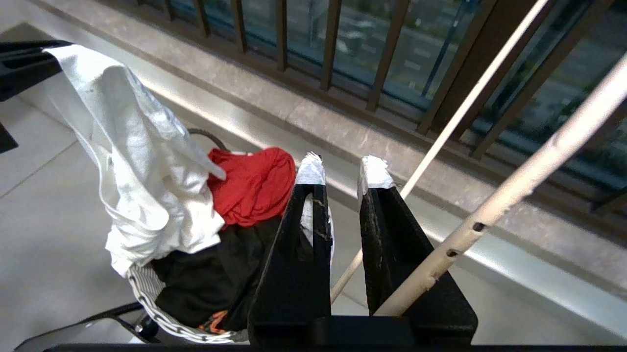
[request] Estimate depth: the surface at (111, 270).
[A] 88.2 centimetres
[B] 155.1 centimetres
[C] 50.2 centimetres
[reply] [A]
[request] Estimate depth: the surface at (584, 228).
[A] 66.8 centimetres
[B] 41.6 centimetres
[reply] [A]
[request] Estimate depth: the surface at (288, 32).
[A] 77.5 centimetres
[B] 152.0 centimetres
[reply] [A]
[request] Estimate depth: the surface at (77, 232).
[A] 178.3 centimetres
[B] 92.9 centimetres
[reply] [B]
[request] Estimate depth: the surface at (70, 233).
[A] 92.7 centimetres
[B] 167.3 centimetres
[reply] [A]
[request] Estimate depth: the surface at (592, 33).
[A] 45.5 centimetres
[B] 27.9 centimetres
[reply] [A]
